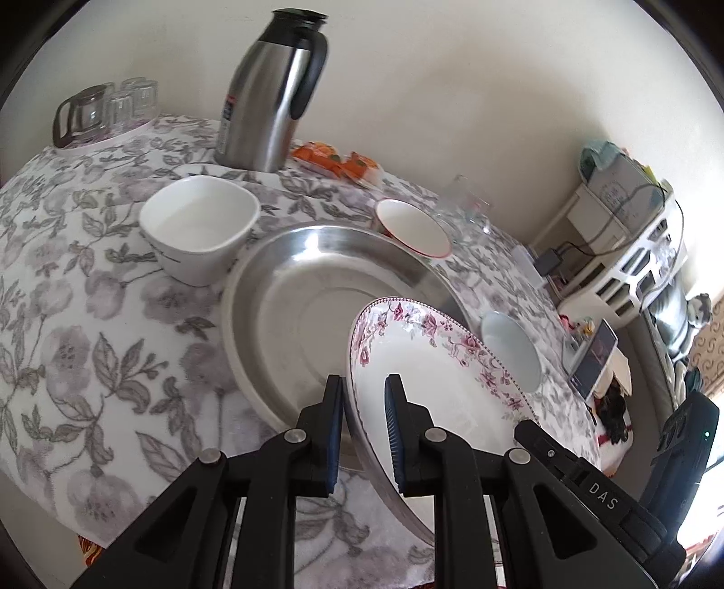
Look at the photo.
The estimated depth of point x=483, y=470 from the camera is 66 millimeters.
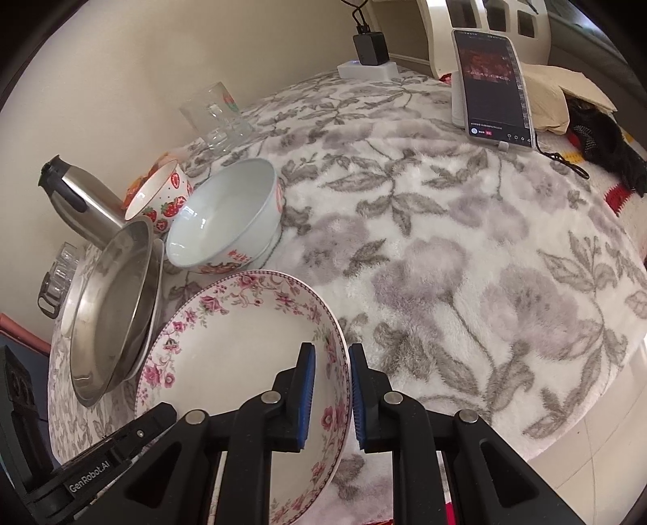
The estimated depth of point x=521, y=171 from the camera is 158 millimeters.
